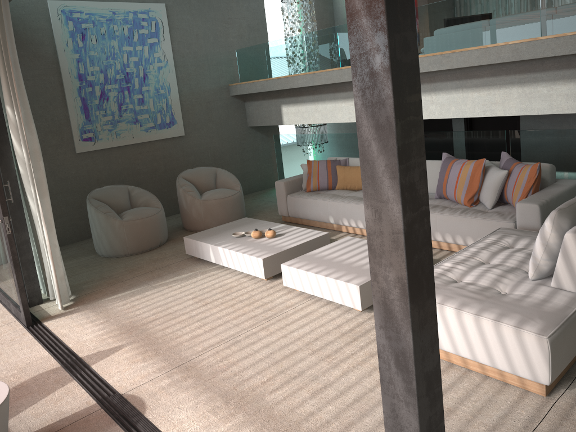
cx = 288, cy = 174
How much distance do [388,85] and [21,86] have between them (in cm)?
409

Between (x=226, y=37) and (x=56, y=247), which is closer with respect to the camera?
(x=56, y=247)

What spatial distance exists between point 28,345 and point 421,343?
12.2ft

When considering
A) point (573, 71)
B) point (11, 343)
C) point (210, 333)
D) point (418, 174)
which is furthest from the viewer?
point (573, 71)

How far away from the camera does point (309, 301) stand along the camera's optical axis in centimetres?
414

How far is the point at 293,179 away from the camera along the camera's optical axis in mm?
6675

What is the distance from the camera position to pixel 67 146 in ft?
22.4

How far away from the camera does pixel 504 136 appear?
5983 millimetres

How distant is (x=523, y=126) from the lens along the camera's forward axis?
6.94 m

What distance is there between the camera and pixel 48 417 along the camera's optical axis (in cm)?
300

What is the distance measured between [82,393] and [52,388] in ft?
0.86

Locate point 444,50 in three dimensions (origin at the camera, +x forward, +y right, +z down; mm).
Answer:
(5703, 1797, -1416)

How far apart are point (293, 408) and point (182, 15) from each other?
6.63 meters

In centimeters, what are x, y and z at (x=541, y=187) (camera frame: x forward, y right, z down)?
(481, 245, 12)

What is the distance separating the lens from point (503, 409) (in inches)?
101

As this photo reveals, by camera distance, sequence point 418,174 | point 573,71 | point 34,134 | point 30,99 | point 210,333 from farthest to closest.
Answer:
point 30,99 → point 573,71 → point 34,134 → point 210,333 → point 418,174

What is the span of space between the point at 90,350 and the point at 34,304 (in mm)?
1399

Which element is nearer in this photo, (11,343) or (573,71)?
(11,343)

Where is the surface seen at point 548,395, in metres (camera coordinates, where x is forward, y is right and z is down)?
(2.64, 1.38, 1.17)

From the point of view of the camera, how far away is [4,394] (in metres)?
2.57

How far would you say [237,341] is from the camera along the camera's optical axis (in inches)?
143

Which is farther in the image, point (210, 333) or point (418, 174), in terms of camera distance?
point (210, 333)

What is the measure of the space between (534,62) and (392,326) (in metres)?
4.64
